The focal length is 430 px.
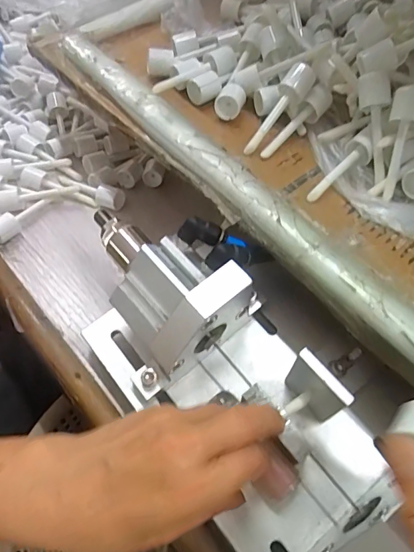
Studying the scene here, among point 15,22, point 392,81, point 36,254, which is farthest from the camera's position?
point 15,22

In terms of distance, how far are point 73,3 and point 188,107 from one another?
0.807 feet

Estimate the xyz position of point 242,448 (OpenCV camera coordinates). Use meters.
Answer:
(0.017, 0.084, 0.210)

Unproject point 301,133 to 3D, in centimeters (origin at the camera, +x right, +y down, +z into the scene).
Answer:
(7.4, -11.1, 33.5)

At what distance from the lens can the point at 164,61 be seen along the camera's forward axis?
357 mm

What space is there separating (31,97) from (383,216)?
0.403 meters

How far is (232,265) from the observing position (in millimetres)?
258

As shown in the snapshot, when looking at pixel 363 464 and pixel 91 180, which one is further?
pixel 91 180

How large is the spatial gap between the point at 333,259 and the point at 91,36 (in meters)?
0.303

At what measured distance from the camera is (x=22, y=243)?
38.6cm

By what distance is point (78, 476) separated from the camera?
0.201 metres

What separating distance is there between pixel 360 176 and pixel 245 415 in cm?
19.4

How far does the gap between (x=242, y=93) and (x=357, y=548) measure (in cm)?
30.9

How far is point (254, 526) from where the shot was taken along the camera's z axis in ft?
0.838

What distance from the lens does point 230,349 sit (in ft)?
1.004

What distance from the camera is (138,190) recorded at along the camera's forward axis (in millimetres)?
441

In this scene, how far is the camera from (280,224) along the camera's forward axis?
0.268 meters

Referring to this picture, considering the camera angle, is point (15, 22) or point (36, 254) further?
point (15, 22)

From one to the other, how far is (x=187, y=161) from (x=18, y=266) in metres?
0.180

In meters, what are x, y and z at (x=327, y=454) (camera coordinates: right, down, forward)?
(0.076, 0.114, 0.272)

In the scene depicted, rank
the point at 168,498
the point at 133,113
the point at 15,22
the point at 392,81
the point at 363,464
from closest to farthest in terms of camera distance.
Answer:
1. the point at 168,498
2. the point at 363,464
3. the point at 392,81
4. the point at 133,113
5. the point at 15,22

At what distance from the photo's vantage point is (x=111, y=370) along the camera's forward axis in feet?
0.998
